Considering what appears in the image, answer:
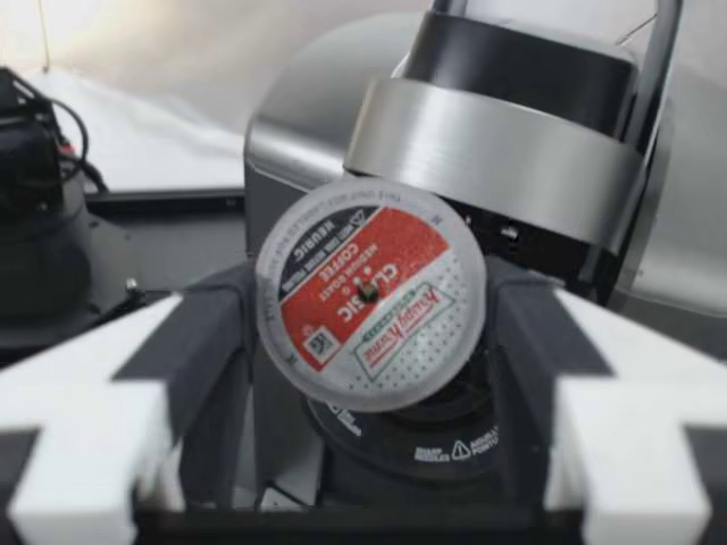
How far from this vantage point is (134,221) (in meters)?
0.710

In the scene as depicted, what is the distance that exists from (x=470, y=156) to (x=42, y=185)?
418mm

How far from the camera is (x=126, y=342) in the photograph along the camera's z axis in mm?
83

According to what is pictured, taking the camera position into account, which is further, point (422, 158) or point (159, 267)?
point (159, 267)

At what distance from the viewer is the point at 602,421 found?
6.4 cm

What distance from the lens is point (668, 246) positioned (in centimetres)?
30.0

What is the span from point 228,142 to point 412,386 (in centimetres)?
77.9

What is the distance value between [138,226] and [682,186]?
0.528m

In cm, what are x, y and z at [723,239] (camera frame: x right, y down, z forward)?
(15.3, -1.9, 30.6)

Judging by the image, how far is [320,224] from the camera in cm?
12.1

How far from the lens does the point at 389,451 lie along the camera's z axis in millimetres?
250

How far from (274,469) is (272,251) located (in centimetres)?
35.0

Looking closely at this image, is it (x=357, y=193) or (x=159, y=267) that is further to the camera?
(x=159, y=267)

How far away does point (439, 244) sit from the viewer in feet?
0.389

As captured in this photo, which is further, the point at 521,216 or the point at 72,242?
the point at 72,242

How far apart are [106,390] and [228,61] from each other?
0.830 metres

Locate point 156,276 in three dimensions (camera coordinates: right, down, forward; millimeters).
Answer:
(-183, -6, 648)

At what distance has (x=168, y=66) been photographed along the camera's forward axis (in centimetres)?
86.7

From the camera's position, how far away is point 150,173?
0.787 metres

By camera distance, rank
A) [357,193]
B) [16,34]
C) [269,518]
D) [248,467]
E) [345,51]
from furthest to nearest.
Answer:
1. [16,34]
2. [248,467]
3. [345,51]
4. [357,193]
5. [269,518]

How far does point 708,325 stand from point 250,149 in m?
0.212

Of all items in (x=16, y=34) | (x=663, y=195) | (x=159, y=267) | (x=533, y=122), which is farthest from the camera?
(x=16, y=34)

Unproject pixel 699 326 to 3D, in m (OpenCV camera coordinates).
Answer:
(0.142, 0.018, 0.303)
